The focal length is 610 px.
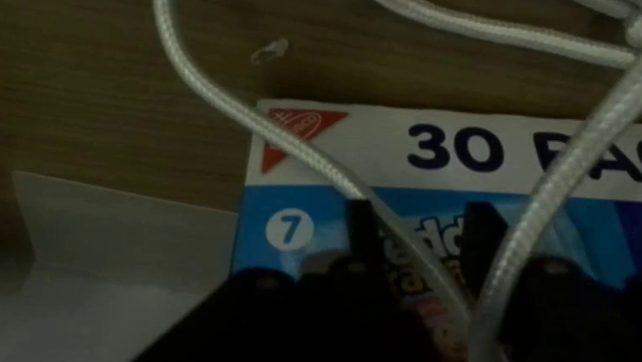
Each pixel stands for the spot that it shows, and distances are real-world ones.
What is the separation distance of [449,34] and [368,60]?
0.100 feet

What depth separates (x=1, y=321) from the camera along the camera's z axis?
1.122 feet

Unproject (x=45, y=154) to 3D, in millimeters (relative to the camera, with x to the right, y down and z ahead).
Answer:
(-130, -13, 285)

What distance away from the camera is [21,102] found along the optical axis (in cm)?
25.6

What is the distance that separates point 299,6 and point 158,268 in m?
0.21

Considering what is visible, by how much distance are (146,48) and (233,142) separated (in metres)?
0.06

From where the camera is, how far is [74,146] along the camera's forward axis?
27.7 centimetres

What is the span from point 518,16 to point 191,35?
0.11 meters

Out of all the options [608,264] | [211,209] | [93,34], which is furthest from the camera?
[211,209]

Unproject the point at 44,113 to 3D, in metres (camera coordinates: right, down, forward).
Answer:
(-0.120, -0.030, 0.260)

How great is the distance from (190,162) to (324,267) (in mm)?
147

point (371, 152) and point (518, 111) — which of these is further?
point (518, 111)

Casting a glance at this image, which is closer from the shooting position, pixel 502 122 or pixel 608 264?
pixel 608 264

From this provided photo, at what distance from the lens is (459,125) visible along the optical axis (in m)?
0.21

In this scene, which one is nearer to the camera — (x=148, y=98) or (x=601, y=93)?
(x=601, y=93)

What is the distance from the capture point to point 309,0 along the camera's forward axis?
0.664 feet

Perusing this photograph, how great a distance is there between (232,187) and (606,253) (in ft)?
0.56

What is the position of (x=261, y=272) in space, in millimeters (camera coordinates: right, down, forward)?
(-12, 18, 121)

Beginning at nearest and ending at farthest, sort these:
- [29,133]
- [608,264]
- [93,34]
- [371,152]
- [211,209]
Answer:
[608,264] → [371,152] → [93,34] → [29,133] → [211,209]

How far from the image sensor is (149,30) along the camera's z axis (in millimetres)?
218

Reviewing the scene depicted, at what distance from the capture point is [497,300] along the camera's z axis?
0.14m

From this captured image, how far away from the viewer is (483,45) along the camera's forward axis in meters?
0.21

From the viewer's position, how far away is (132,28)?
0.22 m
